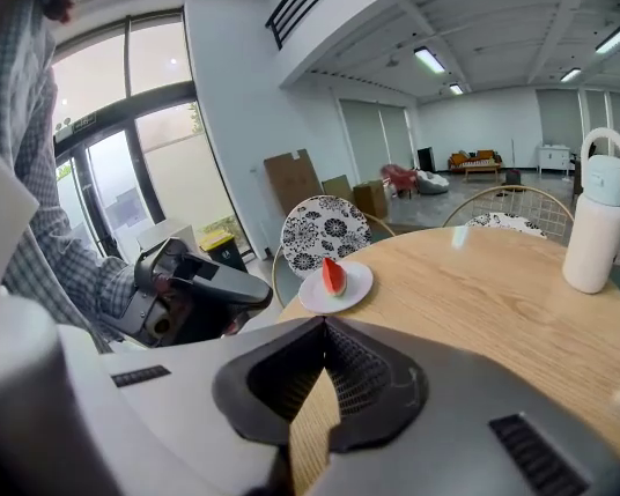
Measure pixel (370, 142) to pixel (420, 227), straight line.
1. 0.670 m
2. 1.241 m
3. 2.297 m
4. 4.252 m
3.
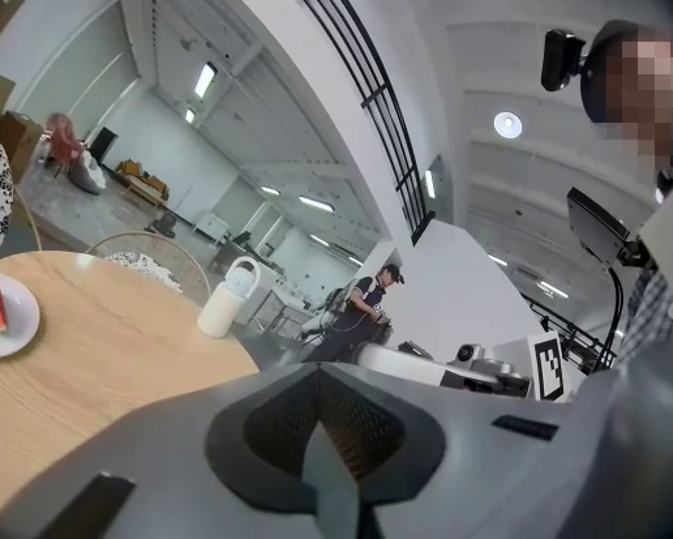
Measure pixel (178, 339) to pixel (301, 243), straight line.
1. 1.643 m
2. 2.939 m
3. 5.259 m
3.
